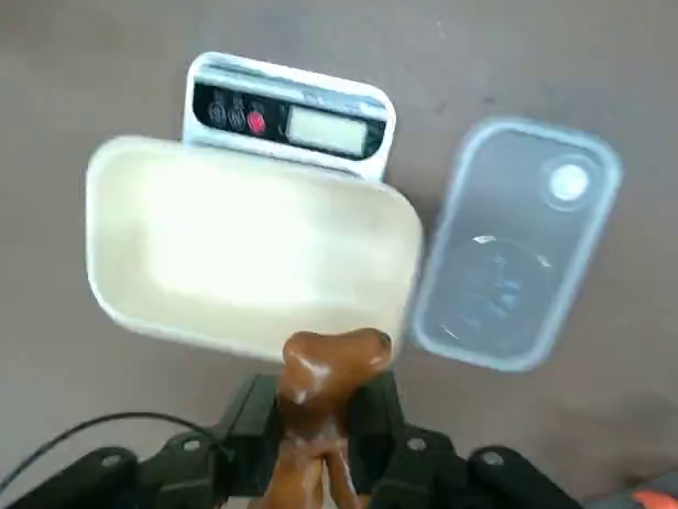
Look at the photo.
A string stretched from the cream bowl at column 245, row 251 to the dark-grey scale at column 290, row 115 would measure 10 centimetres.
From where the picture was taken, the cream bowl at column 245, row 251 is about 31 centimetres away.
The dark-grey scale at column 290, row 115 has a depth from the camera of 30 centimetres.
